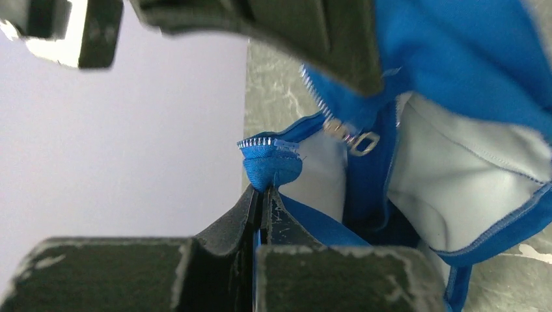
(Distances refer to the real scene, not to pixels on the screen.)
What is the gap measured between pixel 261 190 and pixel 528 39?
0.491 feet

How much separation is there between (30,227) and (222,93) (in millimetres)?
516

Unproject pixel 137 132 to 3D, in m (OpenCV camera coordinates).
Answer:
(-0.313, -0.057, 0.634)

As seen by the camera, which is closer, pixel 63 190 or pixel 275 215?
pixel 275 215

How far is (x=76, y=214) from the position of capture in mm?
537

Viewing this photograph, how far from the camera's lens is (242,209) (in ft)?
0.348

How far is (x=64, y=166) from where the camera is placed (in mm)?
541

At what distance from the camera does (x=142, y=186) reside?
620mm

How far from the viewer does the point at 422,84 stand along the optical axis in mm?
151

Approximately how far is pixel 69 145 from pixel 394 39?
0.625 m

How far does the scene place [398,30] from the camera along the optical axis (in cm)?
13.8

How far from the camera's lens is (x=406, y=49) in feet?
0.462

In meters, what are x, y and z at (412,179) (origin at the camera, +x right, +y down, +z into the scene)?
(0.179, 0.028, 0.365)

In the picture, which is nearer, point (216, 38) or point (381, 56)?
point (381, 56)

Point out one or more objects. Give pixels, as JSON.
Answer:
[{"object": "metal zipper slider", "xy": [355, 138]}]

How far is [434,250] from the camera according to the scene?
1.111 ft

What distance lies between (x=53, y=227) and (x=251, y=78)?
23.07 inches

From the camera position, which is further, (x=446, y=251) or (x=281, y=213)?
(x=446, y=251)
